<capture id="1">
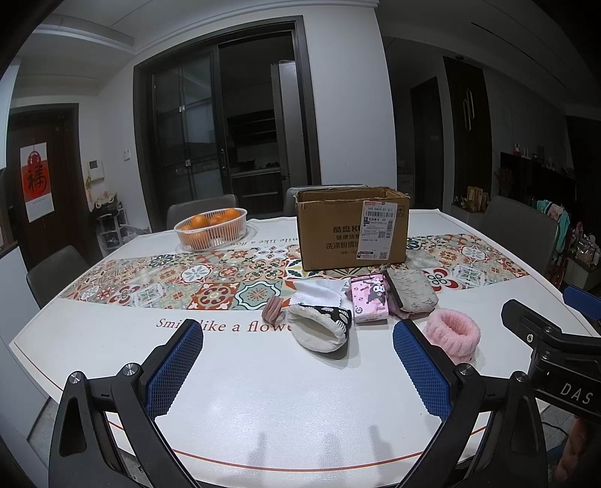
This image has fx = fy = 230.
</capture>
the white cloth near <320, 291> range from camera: 0.40 m.
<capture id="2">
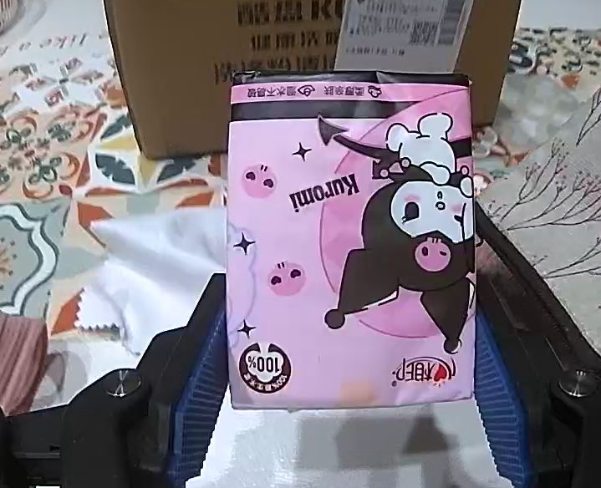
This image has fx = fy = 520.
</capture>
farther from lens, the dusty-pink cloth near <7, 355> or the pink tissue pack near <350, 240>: The dusty-pink cloth.
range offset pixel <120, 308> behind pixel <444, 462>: 0.05 m.
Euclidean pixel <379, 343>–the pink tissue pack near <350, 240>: 0.02 m.
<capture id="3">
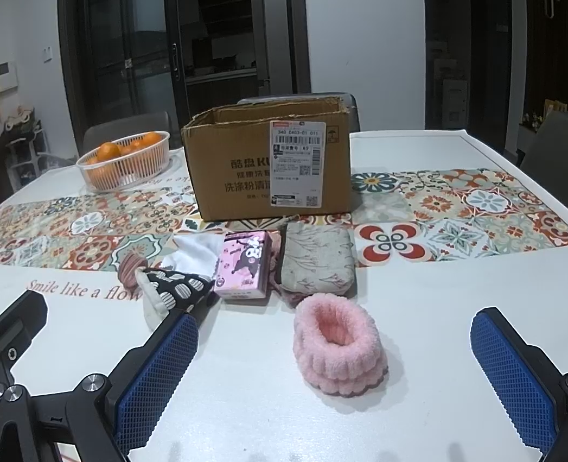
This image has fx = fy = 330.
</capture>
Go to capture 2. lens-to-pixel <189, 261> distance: 0.23 m.
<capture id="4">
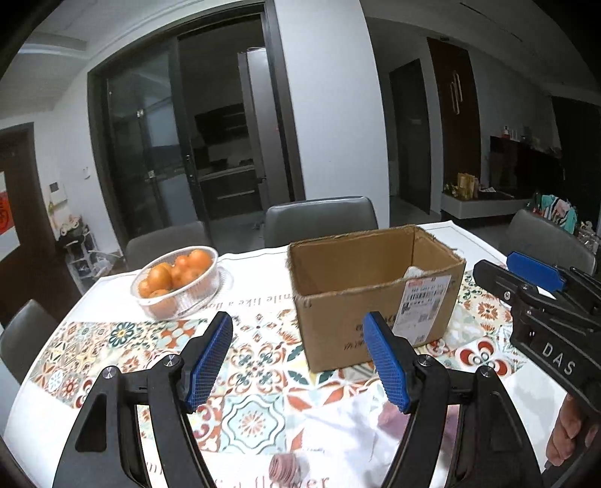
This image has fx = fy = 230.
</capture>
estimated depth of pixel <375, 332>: 0.10 m.
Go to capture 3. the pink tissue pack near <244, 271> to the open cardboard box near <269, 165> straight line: 0.18 m.
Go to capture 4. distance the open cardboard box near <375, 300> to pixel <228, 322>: 0.19 m.
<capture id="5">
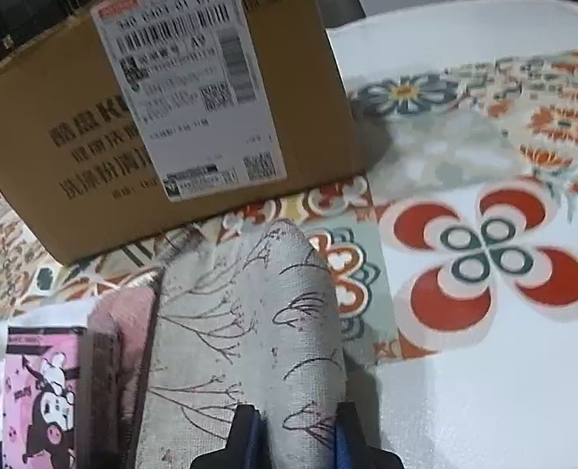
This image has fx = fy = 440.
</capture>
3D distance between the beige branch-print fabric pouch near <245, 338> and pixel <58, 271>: 0.24 m.
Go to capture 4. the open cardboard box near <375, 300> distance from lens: 0.25 m.
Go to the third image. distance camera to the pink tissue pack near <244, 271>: 0.34 m.
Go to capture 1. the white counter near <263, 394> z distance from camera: 0.23 m.
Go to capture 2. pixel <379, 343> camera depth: 0.10 m.
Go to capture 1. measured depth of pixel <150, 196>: 1.73 m.
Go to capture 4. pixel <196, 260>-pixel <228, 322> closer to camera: Pixel <228, 322>.
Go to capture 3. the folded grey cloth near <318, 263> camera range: 0.34 m.
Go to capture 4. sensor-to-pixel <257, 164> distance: 1.60 m.
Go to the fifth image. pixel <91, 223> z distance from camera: 0.27 m.
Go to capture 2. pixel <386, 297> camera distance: 0.10 m.
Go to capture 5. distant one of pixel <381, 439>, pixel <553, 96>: Pixel <553, 96>.
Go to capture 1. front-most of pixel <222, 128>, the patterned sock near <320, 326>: The patterned sock near <320, 326>.
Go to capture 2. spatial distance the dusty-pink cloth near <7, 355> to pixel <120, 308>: 0.07 m.
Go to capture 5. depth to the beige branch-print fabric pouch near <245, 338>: 0.13 m.
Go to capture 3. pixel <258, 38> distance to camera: 1.68 m.
